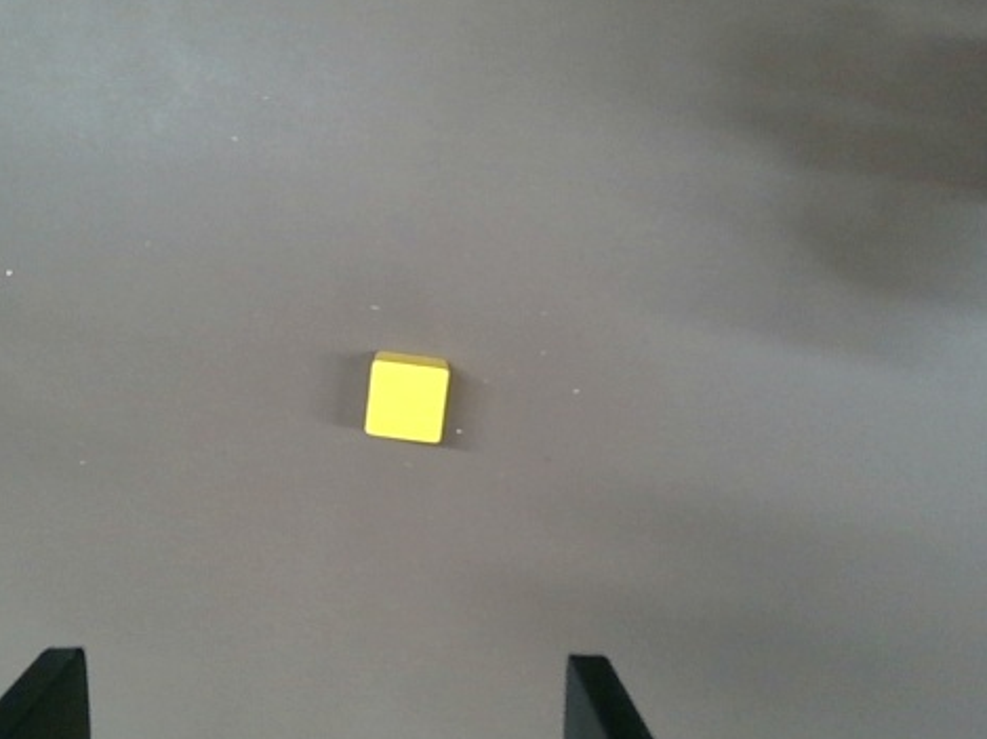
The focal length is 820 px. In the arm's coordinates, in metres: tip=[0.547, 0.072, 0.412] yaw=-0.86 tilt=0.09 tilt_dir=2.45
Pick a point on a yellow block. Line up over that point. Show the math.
Yellow block: at (409, 386)
Going straight down, the gripper lands at: (415, 394)
Offset right in the picture ≈ -0.004 m
Offset up in the picture ≈ 0.006 m
Picture right, in the arm's axes = (cos(yaw), sin(yaw)) = (cos(-0.86), sin(-0.86)) = (0.652, -0.758)
Picture up, in the arm's axes = (-sin(yaw), cos(yaw)) = (0.758, 0.652)
Move = offset right × picture right + offset up × picture up = -0.004 × (0.652, -0.758) + 0.006 × (0.758, 0.652) = (0.002, 0.007) m
Goal = tip + move = (0.547, 0.072) + (0.002, 0.007) = (0.549, 0.079) m
Distance to move = √(0.002² + 0.007²) = 0.007 m
Already lined up (within 0.02 m)? 0.007 < 0.02, so yes
